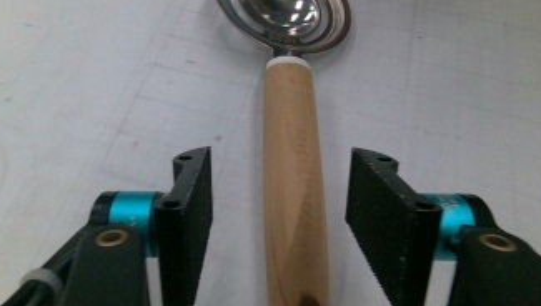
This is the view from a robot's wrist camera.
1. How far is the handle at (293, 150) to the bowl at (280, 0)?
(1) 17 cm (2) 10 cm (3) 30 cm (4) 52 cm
(2) 10 cm
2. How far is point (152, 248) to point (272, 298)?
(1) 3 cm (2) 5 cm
(2) 5 cm
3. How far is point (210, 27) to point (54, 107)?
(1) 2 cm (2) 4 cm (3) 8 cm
(3) 8 cm
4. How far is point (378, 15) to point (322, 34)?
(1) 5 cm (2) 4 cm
(2) 4 cm
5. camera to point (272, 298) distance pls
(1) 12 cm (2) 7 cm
(1) 12 cm
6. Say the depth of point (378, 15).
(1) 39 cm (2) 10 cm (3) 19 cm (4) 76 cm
(3) 19 cm
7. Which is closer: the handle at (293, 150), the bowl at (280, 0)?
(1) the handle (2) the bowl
(1) the handle
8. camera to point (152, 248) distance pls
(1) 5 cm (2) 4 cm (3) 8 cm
(3) 8 cm
